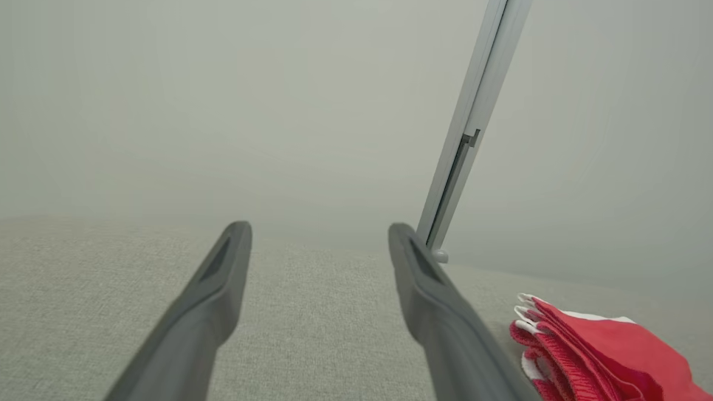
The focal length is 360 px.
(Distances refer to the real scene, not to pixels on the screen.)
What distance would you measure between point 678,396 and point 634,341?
0.056m

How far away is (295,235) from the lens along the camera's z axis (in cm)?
75.4

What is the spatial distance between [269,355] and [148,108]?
1.883 ft

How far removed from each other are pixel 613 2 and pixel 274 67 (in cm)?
59.1

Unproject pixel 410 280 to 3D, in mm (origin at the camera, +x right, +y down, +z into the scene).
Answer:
(13, 19, 85)

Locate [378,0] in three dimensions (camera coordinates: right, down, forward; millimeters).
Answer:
(35, -332, 605)

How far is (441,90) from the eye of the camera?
0.666 m

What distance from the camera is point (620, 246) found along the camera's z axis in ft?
2.685

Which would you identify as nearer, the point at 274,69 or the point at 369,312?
the point at 369,312

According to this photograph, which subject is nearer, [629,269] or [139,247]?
[139,247]

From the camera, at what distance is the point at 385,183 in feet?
2.385

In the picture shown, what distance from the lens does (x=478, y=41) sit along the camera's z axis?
0.641 meters

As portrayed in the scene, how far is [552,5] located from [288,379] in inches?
27.74

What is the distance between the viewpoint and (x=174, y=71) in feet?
2.038

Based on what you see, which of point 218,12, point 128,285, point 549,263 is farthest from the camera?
point 549,263

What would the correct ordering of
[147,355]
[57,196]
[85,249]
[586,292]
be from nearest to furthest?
[147,355], [85,249], [586,292], [57,196]

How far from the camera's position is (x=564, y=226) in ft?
2.600

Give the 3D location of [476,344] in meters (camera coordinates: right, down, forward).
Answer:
(0.023, 0.027, 0.069)

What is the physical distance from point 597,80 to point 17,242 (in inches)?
35.31

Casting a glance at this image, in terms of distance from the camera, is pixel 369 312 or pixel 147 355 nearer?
pixel 147 355

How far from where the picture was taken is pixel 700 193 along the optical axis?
779 mm

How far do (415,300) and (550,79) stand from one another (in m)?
0.723

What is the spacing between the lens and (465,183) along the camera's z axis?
0.744m
